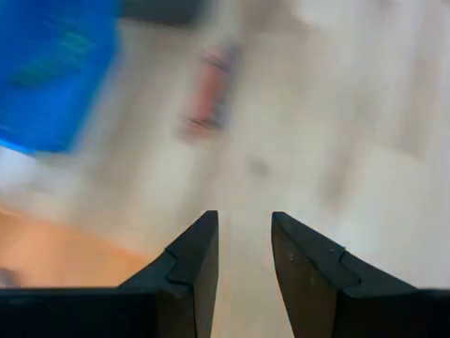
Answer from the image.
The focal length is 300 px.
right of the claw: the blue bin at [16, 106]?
no
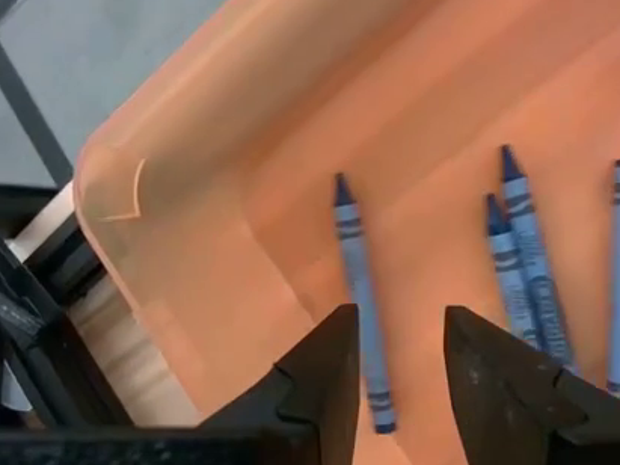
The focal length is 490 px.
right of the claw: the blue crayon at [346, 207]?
no
